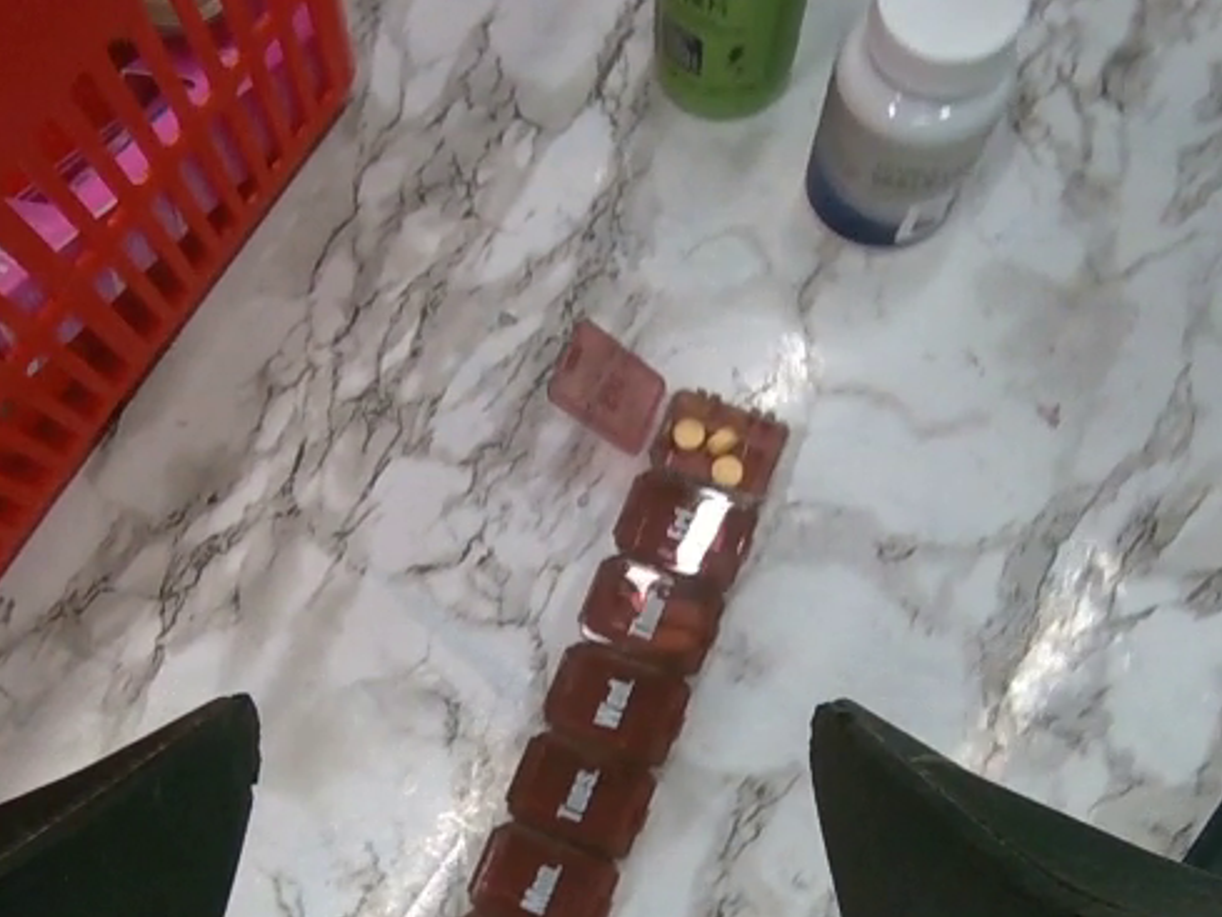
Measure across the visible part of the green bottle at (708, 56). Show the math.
True size ≈ 4.5 cm
Edges: (658, 56), (793, 56)
Size in pixels = 793 − 658 = 135 px
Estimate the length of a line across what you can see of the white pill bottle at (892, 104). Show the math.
True size ≈ 4.6 cm
Edges: (830, 88), (990, 130)
Size in pixels = √((990 − 830)² + (130 − 88)²) = 165 px
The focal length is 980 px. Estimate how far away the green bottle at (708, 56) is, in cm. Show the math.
Distance from the camera = focal length × true size ÷ size in pixels = 980 × 4.5 ÷ 135 = 32.7 cm
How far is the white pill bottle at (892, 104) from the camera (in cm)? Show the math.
Distance from the camera = focal length × true size ÷ size in pixels = 980 × 4.6 ÷ 165 = 27.3 cm
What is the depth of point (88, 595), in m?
0.33
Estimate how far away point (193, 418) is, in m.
0.34
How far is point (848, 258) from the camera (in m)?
0.33
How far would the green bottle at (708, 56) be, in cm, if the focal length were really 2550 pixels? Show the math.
Distance from the camera = focal length × true size ÷ size in pixels = 2550 × 4.5 ÷ 135 = 85.0 cm
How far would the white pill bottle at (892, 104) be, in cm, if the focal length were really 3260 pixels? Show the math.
Distance from the camera = focal length × true size ÷ size in pixels = 3260 × 4.6 ÷ 165 = 90.9 cm
